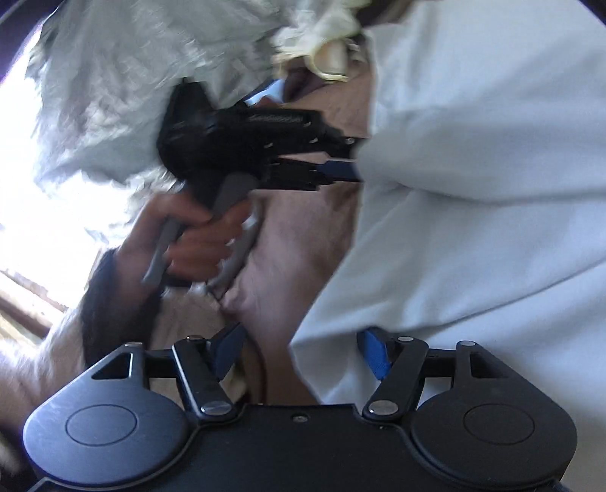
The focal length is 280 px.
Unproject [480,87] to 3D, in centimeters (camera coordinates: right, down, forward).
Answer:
(14.7, -14.2, 15.8)

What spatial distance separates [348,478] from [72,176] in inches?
52.79

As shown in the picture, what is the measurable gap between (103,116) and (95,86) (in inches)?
5.99

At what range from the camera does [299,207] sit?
31.5cm

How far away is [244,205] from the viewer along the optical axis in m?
0.224

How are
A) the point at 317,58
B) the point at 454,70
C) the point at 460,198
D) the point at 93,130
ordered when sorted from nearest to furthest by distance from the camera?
1. the point at 460,198
2. the point at 454,70
3. the point at 317,58
4. the point at 93,130

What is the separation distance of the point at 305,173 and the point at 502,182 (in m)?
0.179

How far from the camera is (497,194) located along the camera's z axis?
0.122 metres

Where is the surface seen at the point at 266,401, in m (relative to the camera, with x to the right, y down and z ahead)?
(-0.025, 0.110, 0.206)

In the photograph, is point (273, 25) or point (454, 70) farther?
point (273, 25)

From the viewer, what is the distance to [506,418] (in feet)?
0.146

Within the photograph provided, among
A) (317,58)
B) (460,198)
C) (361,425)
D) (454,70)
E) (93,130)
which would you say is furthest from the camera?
(93,130)

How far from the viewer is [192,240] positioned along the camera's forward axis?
20.7 cm

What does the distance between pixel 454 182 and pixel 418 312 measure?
0.083 m

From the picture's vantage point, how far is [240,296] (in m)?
0.323

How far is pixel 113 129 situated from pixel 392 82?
3.514ft

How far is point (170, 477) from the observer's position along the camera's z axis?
36 millimetres

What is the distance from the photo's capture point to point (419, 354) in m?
0.083

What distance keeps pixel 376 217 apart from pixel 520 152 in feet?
0.364

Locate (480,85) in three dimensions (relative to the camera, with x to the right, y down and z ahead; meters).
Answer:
(0.148, -0.145, 0.158)

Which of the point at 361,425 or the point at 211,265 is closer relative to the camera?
the point at 361,425

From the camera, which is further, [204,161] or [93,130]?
[93,130]

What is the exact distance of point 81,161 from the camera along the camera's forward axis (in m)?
0.854
